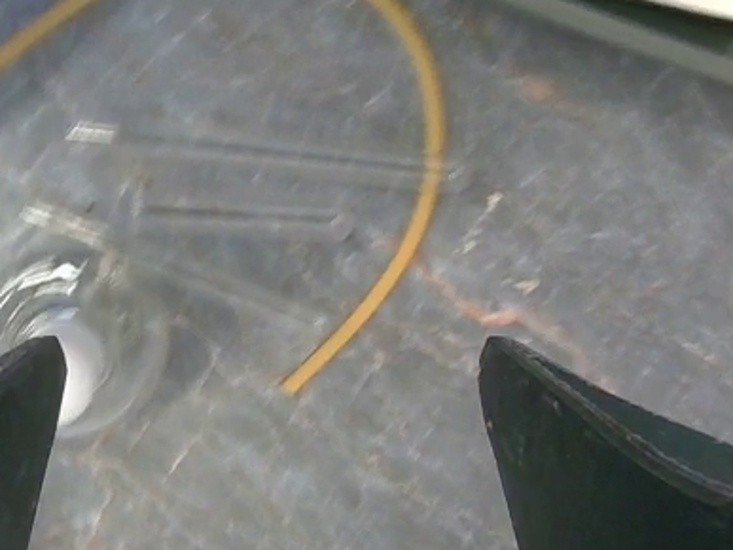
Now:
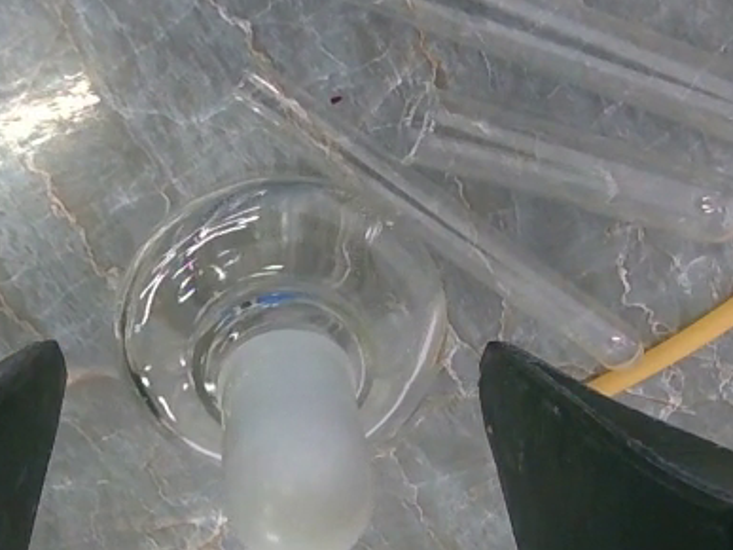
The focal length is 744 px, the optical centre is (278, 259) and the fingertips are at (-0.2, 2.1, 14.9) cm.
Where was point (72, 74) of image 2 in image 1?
out of view
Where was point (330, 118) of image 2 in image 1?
[87, 220]
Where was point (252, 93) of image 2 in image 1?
[36, 215]
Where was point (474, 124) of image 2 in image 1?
[176, 202]
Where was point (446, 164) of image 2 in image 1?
[166, 231]
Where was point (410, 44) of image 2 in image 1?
[124, 168]
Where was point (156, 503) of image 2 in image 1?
[44, 517]
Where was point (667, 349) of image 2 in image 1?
[353, 320]
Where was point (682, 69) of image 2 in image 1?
[288, 147]
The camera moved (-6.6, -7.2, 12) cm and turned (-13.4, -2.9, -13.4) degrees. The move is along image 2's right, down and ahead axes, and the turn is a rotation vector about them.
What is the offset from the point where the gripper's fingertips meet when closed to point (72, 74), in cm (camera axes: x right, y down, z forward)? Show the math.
In image 1: out of view, so can't triangulate
Depth by eye ≈ 19.1 cm
Right of the camera = (x − centre x) × depth / focal length = (72 − 278) × 19.1 / 744 = -5.3 cm
Down from the camera = (y − centre y) × depth / focal length = (74 − 259) × 19.1 / 744 = -4.7 cm
Offset = (right, down, depth) − fingertips = (-5.3, -4.7, 19.1) − (-0.2, 2.1, 14.9) = (-5.1, -6.8, 4.2) cm
Would the fingertips close on that exact spot? no
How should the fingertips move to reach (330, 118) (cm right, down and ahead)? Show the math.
In image 1: (87, 220)
Lens distortion: small
With the camera's turn undone = (87, 220) rotated by (13.4, 2.9, 13.4) degrees = (154, 2)
Shift in x = 154 − 330 = -176 px
Pixels from centre = 154 − 278 = -124 px
Depth = (focal length × move right − pixels from centre × move ahead) / shift = (744 × (-6.6) − (-124) × 12) / (-176) = (-4910.4 − (-1488)) / (-176) = -3422.4 / (-176) = 19.4 cm
Right of the camera = (x − centre x) × depth / focal length = (330 − 278) × 19.4 / 744 = 1.4 cm
Down from the camera = (y − centre y) × depth / focal length = (118 − 259) × 19.4 / 744 = -3.7 cm
Offset = (right, down, depth) − fingertips = (1.4, -3.7, 19.4) − (-0.2, 2.1, 14.9) = (1.6, -5.8, 4.5) cm
Would the fingertips close on that exact spot? no
